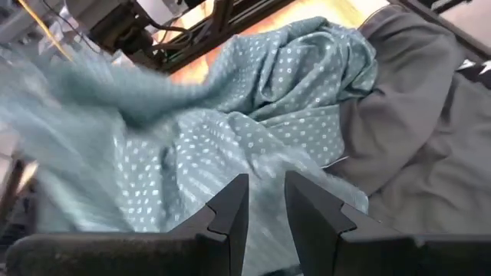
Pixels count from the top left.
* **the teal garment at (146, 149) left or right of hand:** left
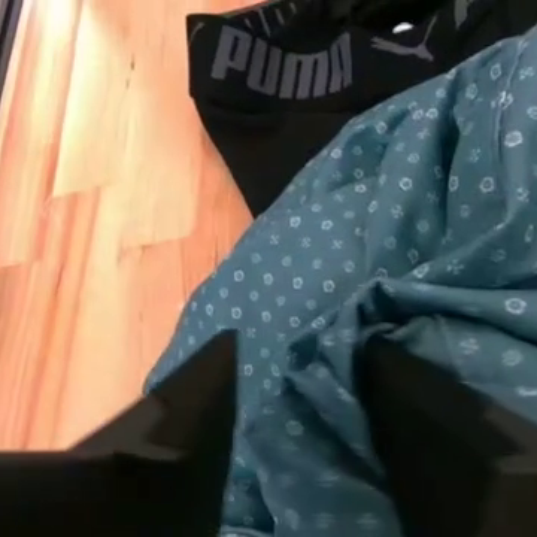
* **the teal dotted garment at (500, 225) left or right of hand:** right
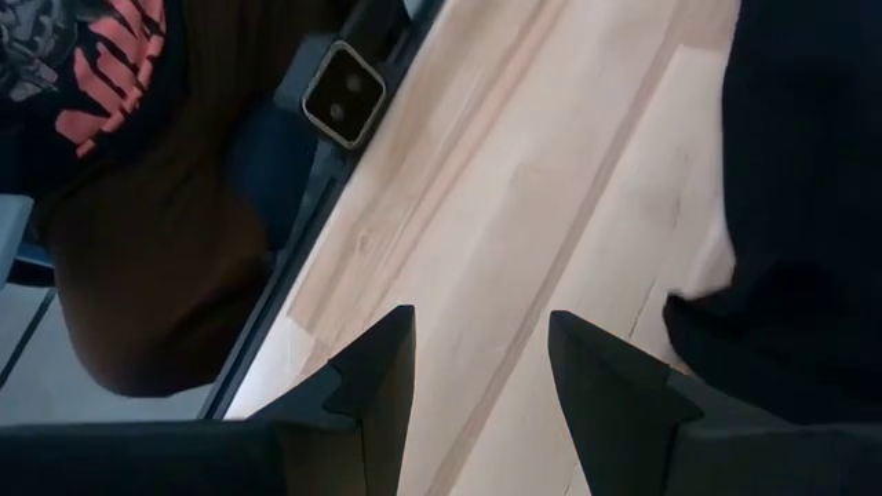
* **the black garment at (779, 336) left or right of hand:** right
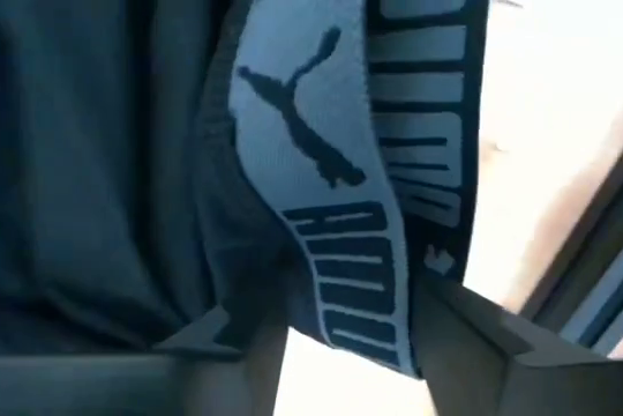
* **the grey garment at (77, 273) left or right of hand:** left
